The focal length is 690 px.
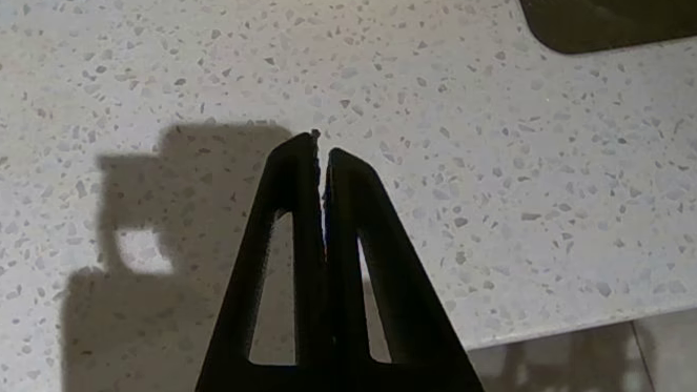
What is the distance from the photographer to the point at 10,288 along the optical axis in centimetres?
22.7

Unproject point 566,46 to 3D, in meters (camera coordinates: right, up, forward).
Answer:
(0.086, 0.060, 0.290)

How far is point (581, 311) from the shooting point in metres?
0.259

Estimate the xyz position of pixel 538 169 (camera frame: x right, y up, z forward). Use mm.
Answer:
(72, 10, 277)

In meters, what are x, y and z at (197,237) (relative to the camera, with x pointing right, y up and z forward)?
(-0.055, -0.015, 0.245)

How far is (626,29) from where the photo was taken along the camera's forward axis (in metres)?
0.297

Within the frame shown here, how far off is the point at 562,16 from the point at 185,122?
0.159 m

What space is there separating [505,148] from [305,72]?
3.27 inches

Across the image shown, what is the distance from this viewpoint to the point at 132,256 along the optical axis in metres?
0.238

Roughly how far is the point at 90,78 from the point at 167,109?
3.3 cm

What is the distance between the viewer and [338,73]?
0.274 metres

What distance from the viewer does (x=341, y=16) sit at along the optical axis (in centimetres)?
28.2

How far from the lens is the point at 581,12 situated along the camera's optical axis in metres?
0.296

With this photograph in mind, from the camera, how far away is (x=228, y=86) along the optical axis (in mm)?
265

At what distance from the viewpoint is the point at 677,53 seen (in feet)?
0.990

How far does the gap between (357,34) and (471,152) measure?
0.065 meters

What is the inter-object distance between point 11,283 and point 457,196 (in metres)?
0.166

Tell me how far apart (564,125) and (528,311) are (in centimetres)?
7.8
